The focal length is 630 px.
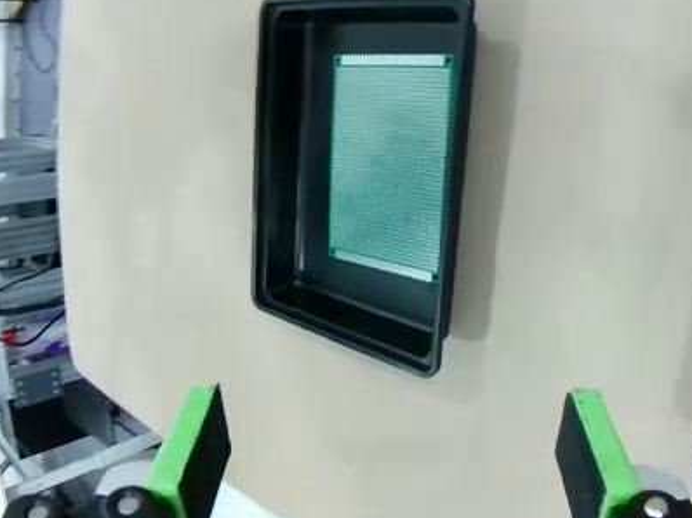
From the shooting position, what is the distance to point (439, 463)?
13.84 inches

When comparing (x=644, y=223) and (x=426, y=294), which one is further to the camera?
(x=426, y=294)

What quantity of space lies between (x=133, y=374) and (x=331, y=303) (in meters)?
0.29

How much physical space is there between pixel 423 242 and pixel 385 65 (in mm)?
98

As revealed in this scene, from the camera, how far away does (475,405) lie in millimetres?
328

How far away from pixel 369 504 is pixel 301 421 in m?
0.07

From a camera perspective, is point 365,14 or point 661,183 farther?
point 365,14

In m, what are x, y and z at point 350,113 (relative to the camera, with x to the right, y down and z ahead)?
(0.002, -0.082, 0.345)

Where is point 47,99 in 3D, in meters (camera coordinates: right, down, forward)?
(-1.360, -0.701, 2.535)

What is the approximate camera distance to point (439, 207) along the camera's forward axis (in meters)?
0.32

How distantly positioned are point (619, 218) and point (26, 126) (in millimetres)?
3065

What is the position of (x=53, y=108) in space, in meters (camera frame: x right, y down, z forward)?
(-1.316, -0.653, 2.511)

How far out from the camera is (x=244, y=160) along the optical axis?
41.1 cm

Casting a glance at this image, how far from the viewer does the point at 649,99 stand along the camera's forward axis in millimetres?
240

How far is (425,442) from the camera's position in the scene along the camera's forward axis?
35.6cm

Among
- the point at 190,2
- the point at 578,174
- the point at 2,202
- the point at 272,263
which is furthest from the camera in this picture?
the point at 2,202

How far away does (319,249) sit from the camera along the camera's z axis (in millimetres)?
380

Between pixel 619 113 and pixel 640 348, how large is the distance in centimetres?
10.8

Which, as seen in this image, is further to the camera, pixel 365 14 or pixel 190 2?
pixel 190 2

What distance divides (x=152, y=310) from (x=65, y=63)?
27.2cm

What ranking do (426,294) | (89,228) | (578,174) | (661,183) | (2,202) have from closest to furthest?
(661,183) < (578,174) < (426,294) < (89,228) < (2,202)

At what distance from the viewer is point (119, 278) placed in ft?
1.82

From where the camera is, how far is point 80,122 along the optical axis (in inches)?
21.99
